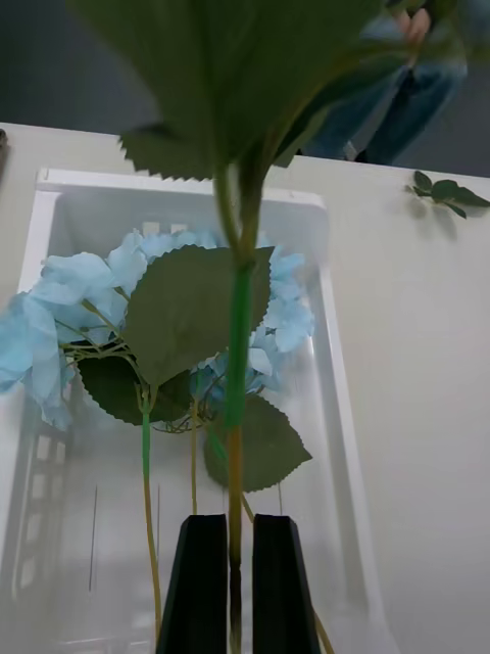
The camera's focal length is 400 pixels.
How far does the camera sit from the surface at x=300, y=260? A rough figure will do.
Around 40 cm.

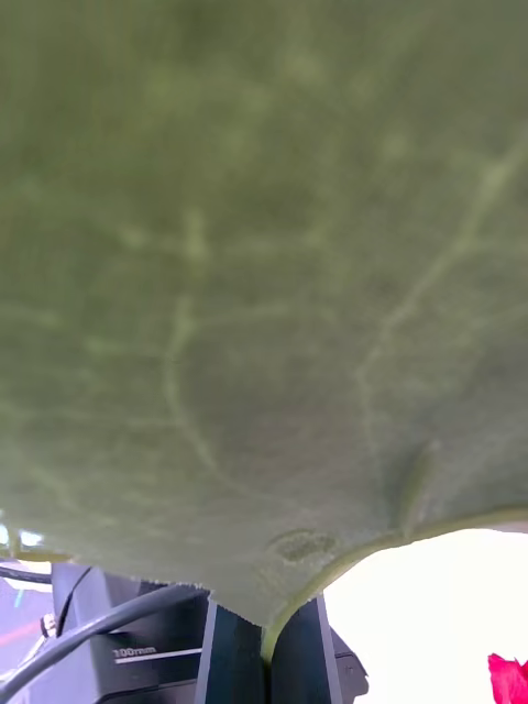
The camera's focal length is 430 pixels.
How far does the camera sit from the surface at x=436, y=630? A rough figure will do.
Around 36 cm.

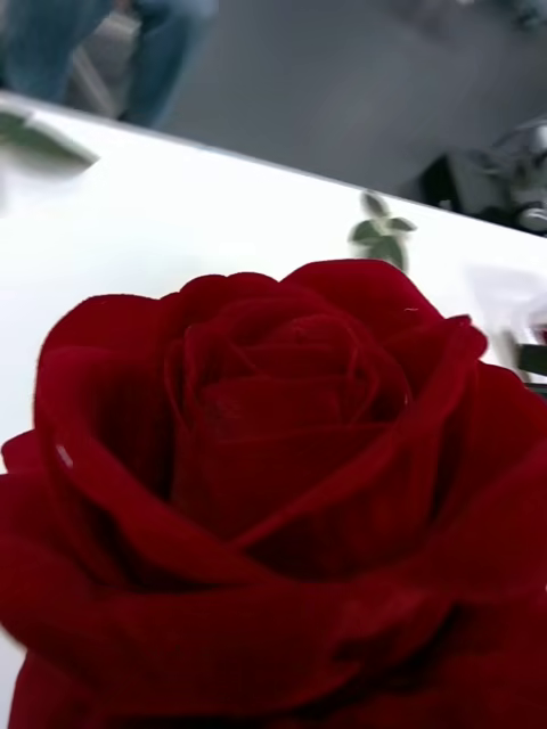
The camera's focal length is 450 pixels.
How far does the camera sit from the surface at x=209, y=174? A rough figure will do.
Around 49 cm.

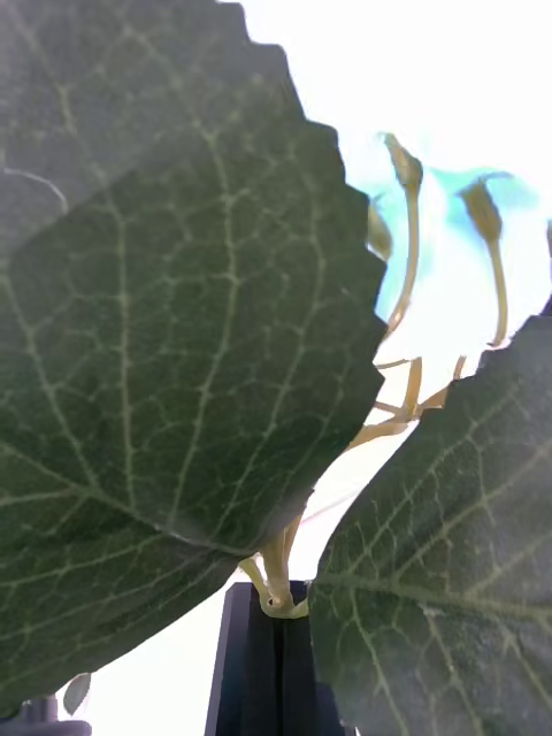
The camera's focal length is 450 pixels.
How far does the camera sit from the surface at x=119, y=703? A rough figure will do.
Around 43 cm.

